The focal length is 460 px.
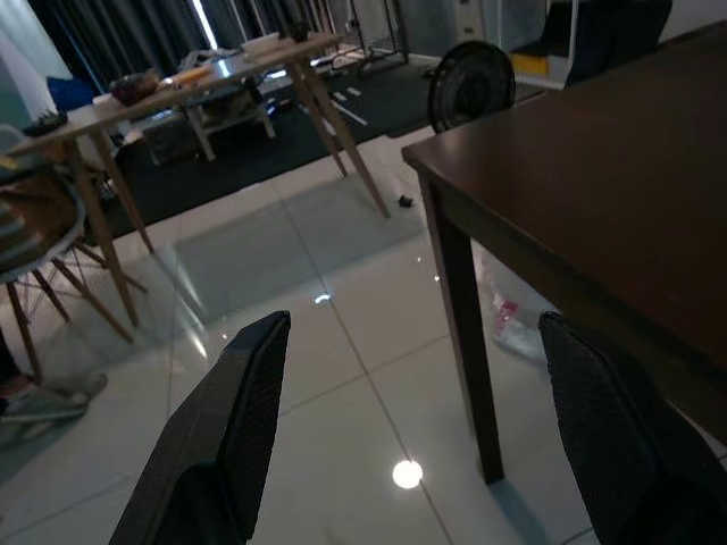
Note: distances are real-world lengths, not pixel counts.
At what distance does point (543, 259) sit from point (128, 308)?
1666mm

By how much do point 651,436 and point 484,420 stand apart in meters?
0.762

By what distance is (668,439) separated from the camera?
7.0 cm

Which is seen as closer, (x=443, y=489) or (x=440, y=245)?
(x=440, y=245)

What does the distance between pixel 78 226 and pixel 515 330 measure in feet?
4.588

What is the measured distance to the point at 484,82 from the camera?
1337 mm

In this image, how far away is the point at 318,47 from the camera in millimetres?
1447

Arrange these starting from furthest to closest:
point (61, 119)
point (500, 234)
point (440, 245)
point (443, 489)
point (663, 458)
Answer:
point (61, 119) > point (443, 489) > point (440, 245) > point (500, 234) > point (663, 458)

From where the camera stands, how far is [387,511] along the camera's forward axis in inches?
35.01

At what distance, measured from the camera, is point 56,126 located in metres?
1.487

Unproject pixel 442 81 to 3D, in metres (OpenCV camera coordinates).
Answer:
(0.241, -0.575, 1.423)

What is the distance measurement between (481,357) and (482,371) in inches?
1.27

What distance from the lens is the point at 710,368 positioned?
0.772ft

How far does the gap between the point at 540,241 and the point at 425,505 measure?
71.7cm

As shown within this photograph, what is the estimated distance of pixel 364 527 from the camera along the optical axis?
876 mm

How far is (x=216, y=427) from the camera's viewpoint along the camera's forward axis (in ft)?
0.237

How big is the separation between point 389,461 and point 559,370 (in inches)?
37.74

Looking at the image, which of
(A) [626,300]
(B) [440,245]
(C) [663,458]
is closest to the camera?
(C) [663,458]

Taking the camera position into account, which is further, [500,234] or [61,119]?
[61,119]

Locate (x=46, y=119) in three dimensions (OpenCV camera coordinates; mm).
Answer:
(-1040, -481, 1499)

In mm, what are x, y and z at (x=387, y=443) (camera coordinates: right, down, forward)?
(51, 388, 1013)

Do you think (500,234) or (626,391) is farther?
(500,234)

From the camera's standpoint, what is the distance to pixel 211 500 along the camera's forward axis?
7.0cm
